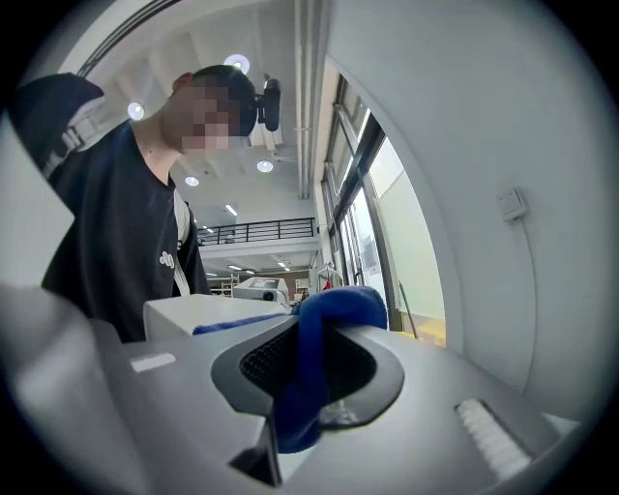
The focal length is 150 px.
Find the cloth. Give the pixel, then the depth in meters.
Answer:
(312, 340), 0.086 meters

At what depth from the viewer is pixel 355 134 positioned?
173.2cm

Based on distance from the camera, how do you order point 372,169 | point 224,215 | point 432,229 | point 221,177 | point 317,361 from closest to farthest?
point 317,361 → point 432,229 → point 372,169 → point 221,177 → point 224,215

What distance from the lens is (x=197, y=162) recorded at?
3575mm

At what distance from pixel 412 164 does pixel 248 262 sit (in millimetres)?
5753

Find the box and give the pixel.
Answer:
(189, 314)

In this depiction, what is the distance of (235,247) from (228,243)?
1.024 feet

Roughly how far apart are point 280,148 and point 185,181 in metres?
3.446

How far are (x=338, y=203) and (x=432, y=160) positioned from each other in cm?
207.7

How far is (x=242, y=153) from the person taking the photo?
370.5cm

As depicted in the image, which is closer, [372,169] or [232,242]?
[372,169]

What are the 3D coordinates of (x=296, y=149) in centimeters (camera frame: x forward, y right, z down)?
(369.2, -45.0, -270.4)

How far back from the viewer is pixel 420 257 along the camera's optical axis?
940 mm

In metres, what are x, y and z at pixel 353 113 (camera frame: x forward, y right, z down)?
(1.696, 0.607, -1.950)

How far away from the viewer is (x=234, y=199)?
454.4 centimetres

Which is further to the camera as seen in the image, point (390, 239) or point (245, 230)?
point (245, 230)

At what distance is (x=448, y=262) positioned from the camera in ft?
1.465

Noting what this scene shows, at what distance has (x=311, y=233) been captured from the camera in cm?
485.4

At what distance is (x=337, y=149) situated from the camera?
2799mm
